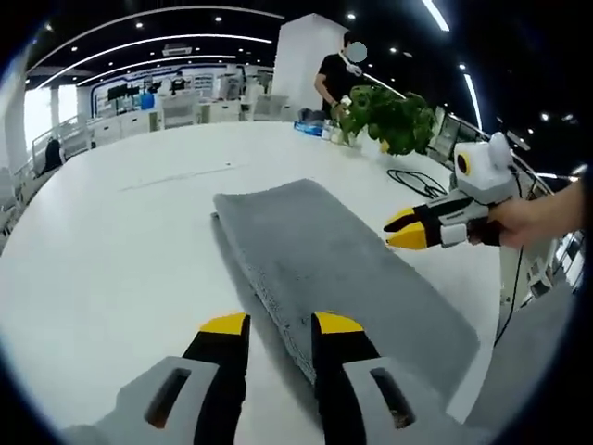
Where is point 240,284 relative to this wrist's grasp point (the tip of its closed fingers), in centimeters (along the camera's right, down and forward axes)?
(-4.5, 0.7, 5.9)

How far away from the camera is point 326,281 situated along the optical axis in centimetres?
18.0

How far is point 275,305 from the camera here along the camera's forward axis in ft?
0.52

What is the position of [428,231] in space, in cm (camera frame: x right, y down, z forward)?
(15.3, 0.6, 17.7)

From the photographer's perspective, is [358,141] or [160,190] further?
[358,141]

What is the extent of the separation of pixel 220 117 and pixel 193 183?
2.42 meters

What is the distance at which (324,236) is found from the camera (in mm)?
226

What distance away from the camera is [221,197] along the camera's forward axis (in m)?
0.25

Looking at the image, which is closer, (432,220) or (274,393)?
(274,393)

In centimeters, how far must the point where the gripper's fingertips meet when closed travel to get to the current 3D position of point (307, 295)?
4.7

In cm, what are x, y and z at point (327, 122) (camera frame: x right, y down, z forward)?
(15.7, -42.2, 72.0)

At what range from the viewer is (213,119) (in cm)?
218.0

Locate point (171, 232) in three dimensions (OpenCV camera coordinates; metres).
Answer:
(-0.151, 0.009, 0.221)

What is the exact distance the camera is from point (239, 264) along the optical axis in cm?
19.5

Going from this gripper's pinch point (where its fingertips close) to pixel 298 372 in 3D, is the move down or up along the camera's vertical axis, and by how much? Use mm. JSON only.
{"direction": "down", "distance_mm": 64}

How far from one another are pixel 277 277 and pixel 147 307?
5.20 inches

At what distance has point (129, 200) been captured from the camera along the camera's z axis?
0.26 metres

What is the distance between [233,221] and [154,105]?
3324mm

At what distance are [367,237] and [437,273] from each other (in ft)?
0.46

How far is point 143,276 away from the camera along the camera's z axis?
161 mm

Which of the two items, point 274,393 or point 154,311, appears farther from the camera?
point 154,311

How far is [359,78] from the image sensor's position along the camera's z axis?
1219 mm

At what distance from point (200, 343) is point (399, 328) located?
16.2cm

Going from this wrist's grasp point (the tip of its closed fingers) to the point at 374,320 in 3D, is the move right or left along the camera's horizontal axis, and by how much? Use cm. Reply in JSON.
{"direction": "right", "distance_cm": 7.8}

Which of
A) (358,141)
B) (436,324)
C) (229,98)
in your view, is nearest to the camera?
(436,324)

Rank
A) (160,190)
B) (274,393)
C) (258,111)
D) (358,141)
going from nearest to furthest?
(274,393) < (160,190) < (358,141) < (258,111)

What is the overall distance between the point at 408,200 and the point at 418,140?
25.1 cm
